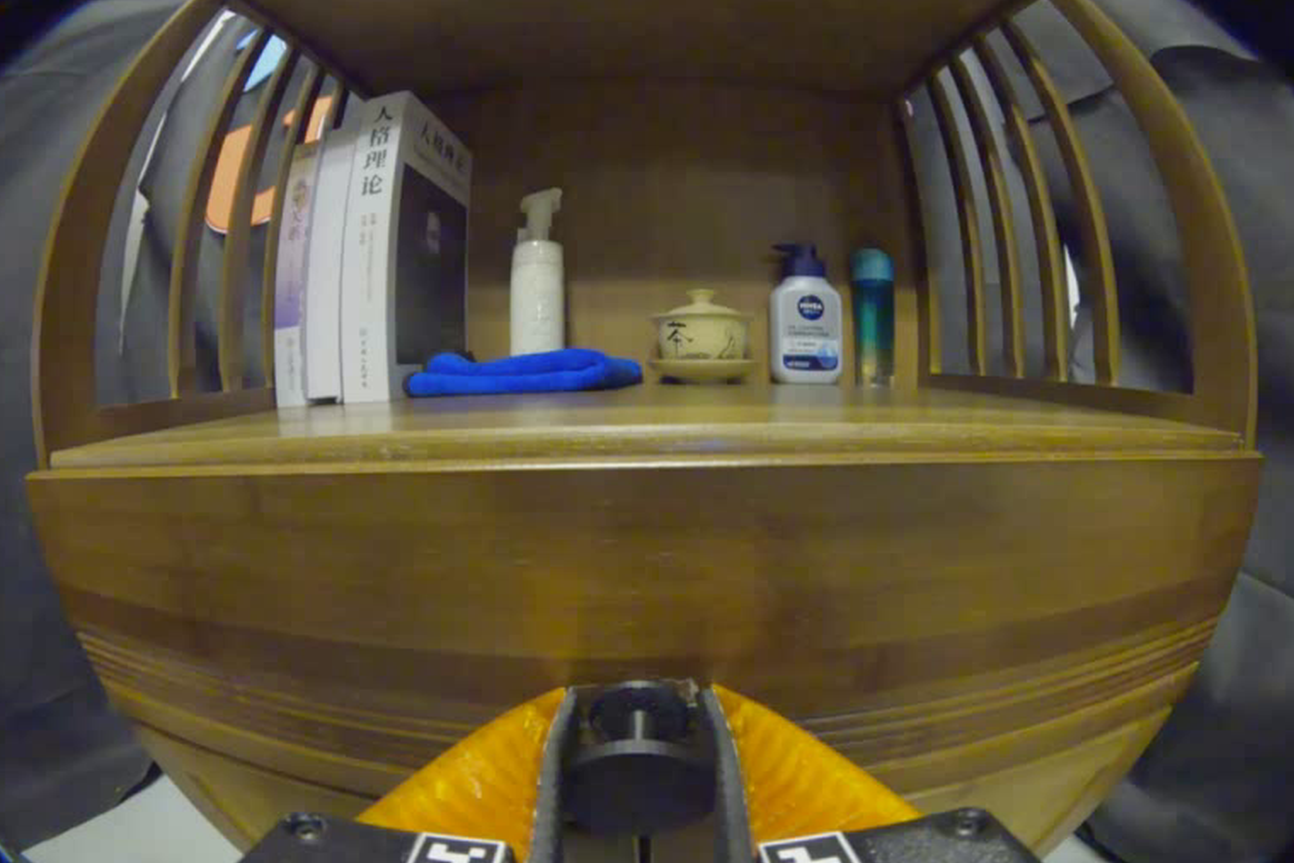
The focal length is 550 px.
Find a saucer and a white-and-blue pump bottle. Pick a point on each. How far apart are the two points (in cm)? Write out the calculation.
Saucer: pixel (704, 373), depth: about 39.8 cm
White-and-blue pump bottle: pixel (806, 315), depth: about 42.3 cm
Difference across the image: about 11.2 cm
Depth difference = 42.3 - 39.8 = 2.5 cm
Straight-line distance = sqrt(difference across the image^2 + depth difference^2) = sqrt(11.2^2 + 2.5^2) = 11.5 cm
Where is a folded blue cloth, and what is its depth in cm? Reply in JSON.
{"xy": [521, 371], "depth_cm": 33.7}
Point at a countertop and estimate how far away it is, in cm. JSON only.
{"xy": [649, 429], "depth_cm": 12.6}
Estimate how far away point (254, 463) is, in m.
0.125
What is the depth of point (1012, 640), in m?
0.136
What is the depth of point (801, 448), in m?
0.123
